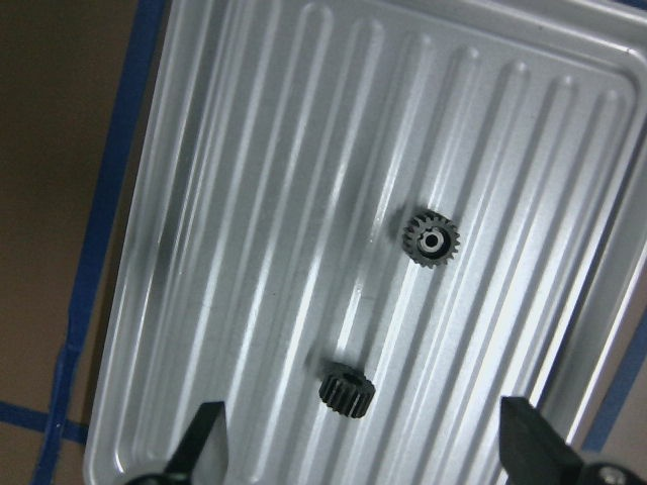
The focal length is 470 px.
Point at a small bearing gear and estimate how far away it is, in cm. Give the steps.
Location: (430, 237)
Opposite edges: (411, 219), (449, 258)
Size in the image = sqrt((449 - 411)**2 + (258 - 219)**2) = 54 px
Physical size ~ 2.1 cm
Distance = focal length * physical size / size in the image = 470 * 2.1 / 54 = 18.3 cm
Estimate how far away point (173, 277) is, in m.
0.198
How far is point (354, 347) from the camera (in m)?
0.205
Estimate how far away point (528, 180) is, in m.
0.192
